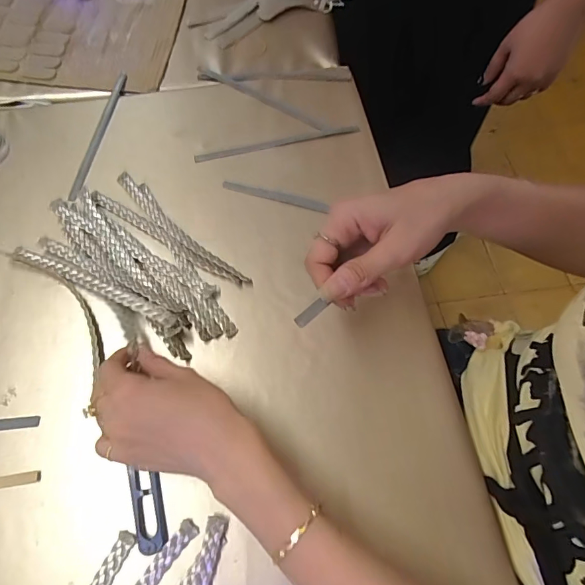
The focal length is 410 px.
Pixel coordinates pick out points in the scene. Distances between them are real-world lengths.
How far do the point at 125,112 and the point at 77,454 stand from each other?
1.214 ft

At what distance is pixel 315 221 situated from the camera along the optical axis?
0.42m

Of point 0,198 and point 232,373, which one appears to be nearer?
point 232,373

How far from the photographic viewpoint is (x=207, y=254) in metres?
0.40

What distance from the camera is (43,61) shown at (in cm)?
48.8

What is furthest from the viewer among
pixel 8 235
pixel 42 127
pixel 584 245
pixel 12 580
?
pixel 42 127

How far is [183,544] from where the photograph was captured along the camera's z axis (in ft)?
1.01

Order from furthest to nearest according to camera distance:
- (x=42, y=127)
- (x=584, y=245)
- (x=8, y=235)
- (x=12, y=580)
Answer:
(x=42, y=127)
(x=8, y=235)
(x=584, y=245)
(x=12, y=580)

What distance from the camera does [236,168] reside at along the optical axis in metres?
0.45

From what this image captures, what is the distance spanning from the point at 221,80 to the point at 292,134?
12.9cm

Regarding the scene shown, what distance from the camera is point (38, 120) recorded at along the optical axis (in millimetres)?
459

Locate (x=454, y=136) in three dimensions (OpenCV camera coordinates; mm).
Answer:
(327, -320, 849)

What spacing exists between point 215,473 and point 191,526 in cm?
7.9

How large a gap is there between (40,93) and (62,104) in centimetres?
3.2

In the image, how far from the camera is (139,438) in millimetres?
273

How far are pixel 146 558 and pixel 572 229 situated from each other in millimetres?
411

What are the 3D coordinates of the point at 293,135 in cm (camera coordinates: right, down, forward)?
(0.0, -17.7, 45.6)

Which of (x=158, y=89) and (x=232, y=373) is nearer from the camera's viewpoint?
(x=232, y=373)

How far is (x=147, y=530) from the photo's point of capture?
308 millimetres

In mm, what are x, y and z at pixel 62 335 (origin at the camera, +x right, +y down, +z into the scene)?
(-210, 39, 364)

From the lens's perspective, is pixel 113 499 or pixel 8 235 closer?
pixel 113 499

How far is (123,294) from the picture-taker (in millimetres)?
355

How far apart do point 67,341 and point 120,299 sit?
66 mm
